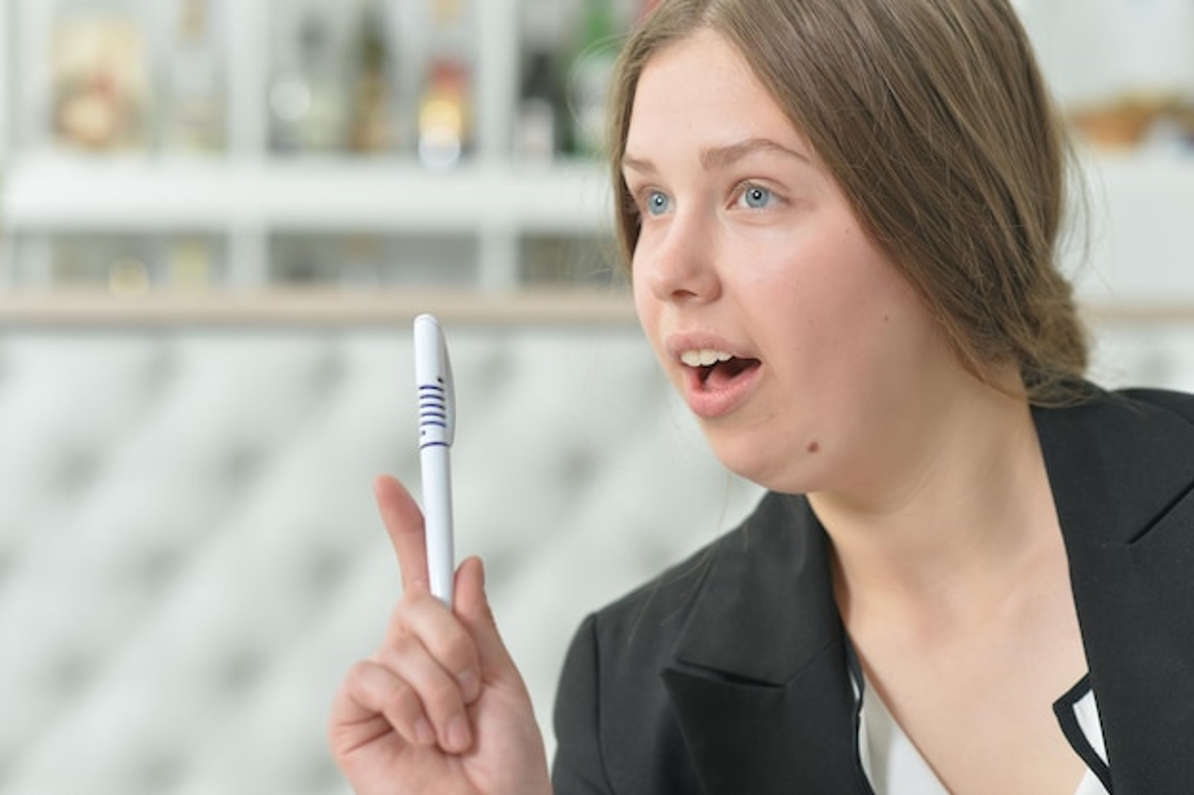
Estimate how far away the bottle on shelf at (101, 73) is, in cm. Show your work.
Edge pixels: (100, 13), (100, 149)
True size ≈ 27.8 cm
Apparent size = 149 − 13 = 136 px
Focal length ≈ 1600 px
Distance = focal length × true size ÷ apparent size = 1600 × 27.8 ÷ 136 = 327.1 cm
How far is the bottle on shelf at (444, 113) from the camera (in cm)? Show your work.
Edge pixels: (444, 57), (444, 169)
True size ≈ 23.6 cm
Apparent size = 169 − 57 = 112 px
Distance = focal length × true size ÷ apparent size = 1600 × 23.6 ÷ 112 = 337.1 cm
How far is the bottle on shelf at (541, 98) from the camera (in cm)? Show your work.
Edge pixels: (542, 49), (536, 161)
True size ≈ 24.1 cm
Apparent size = √((542 − 536)² + (161 − 49)²) = 112 px
Distance = focal length × true size ÷ apparent size = 1600 × 24.1 ÷ 112 = 344.3 cm
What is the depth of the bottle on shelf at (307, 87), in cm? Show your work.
Edge pixels: (302, 6), (311, 152)
True size ≈ 30.4 cm
Apparent size = √((311 − 302)² + (152 − 6)²) = 146 px
Distance = focal length × true size ÷ apparent size = 1600 × 30.4 ÷ 146 = 333.2 cm
